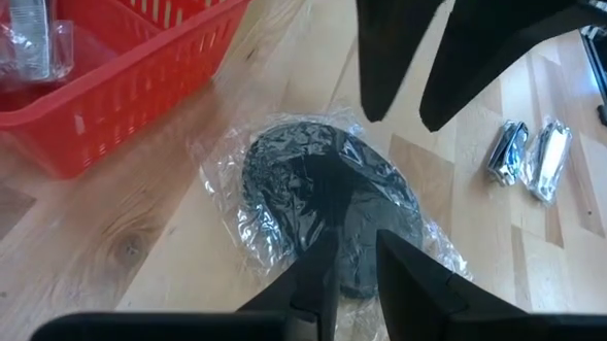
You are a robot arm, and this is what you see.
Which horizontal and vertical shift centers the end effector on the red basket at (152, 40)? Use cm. left by 6.6 and up by 6.2
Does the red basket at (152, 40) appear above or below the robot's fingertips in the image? above
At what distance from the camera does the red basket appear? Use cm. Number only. 10.4
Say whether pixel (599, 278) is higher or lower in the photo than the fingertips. lower
